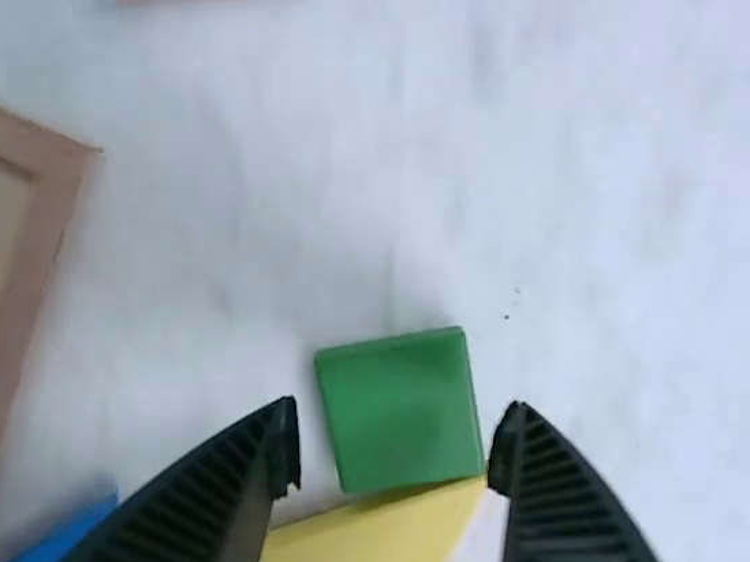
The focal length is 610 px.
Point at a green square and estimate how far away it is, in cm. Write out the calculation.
Pixel: (402, 408)
Edge pixels: (387, 338), (414, 487)
Span in the image = sqrt((414 - 387)**2 + (487 - 338)**2) = 151 px
Actual span ~ 3.9 cm
Depth = focal length * actual span / span in the image = 610 * 3.9 / 151 = 15.8 cm
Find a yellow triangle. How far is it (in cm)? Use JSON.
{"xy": [355, 554], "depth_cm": 15.9}
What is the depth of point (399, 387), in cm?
15.0
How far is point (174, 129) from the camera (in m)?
0.146
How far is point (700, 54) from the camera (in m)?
0.134
